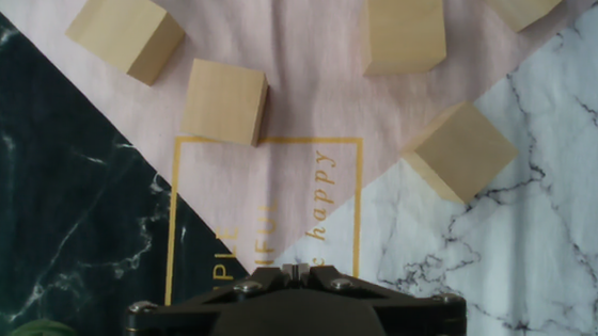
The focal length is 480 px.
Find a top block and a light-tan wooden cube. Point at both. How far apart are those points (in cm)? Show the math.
Top block: at (402, 15), depth: about 38.9 cm
Light-tan wooden cube: at (229, 86), depth: about 38.5 cm
Gap across the image: about 15.0 cm
Depth gap = 38.9 - 38.5 = 0.4 cm
Total distance = sqrt(gap across the image^2 + depth gap^2) = sqrt(15.0^2 + 0.4^2) = 15.0 cm
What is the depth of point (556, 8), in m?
0.450
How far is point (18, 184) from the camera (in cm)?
43.5
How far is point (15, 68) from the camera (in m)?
0.442
